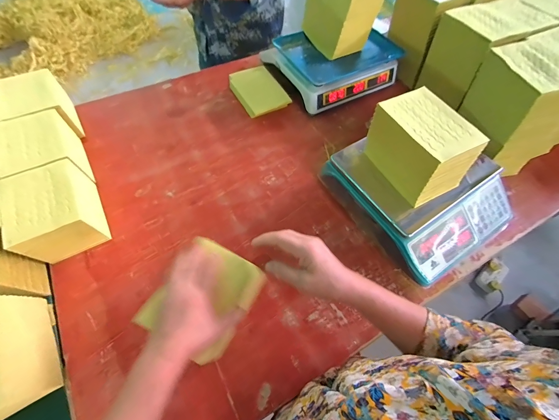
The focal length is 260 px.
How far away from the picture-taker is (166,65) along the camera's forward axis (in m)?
2.24

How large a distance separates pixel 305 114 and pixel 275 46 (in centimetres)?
20.7

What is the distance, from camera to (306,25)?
2.436 ft

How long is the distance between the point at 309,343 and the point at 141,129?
67.4 cm

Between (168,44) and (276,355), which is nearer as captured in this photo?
(276,355)

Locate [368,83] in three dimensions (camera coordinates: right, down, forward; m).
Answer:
(0.260, -0.367, 0.768)

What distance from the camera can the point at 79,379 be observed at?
1.447 ft

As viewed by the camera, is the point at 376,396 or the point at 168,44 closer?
the point at 376,396

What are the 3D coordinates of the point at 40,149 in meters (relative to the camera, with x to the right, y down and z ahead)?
(-0.486, -0.123, 0.539)

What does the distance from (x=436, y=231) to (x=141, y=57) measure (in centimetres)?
259.8

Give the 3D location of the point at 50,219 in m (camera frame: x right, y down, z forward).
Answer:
(-0.401, 0.017, 0.462)

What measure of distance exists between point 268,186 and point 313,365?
0.39m

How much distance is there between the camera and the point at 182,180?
642 mm

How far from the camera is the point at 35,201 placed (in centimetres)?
48.2

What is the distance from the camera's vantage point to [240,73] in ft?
2.53

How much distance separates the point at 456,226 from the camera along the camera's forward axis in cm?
53.4

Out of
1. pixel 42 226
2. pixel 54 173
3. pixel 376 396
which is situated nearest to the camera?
pixel 376 396

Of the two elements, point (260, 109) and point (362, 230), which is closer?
point (362, 230)

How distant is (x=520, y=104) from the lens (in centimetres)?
55.0

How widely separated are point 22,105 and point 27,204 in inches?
10.81

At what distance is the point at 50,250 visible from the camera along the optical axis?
1.580 feet

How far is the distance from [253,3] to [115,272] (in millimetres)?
933

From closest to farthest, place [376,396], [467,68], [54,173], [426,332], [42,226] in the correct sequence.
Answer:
[376,396]
[426,332]
[42,226]
[54,173]
[467,68]
